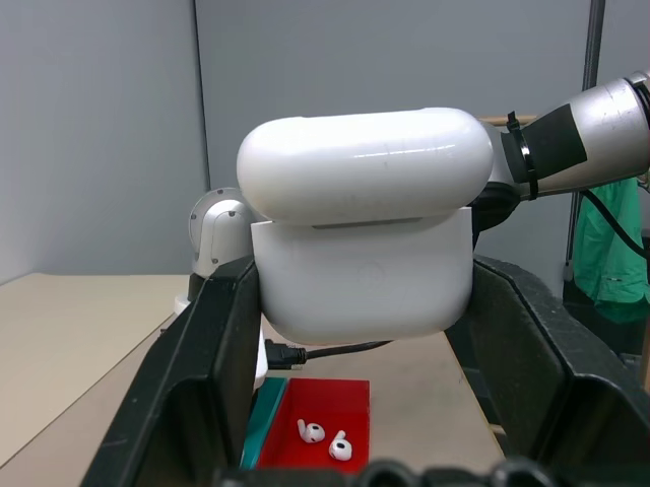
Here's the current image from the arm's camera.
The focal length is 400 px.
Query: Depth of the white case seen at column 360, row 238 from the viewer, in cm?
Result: It's about 8.7 cm away.
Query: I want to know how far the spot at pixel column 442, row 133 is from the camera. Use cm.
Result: 7.6 cm or so.
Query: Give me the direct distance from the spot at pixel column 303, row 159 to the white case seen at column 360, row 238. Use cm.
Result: That's roughly 2.3 cm.
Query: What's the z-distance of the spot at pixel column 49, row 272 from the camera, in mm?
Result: The camera is 786 mm from the spot at pixel column 49, row 272.
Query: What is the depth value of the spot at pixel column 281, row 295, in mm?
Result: About 90 mm from the camera.
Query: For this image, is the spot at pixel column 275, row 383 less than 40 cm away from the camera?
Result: Yes.
